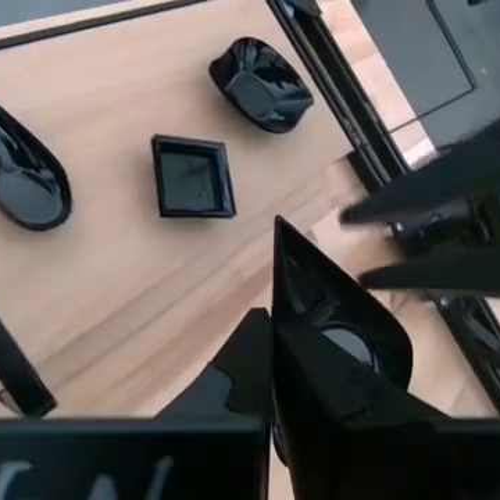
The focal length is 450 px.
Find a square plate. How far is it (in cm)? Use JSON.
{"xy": [190, 177], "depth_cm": 35.0}
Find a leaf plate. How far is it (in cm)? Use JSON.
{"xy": [260, 84], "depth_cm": 39.2}
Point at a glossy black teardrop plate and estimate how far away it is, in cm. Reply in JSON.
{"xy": [329, 309], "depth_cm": 11.2}
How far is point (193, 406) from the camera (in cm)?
6.1
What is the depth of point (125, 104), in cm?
34.8
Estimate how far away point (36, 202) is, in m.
0.28
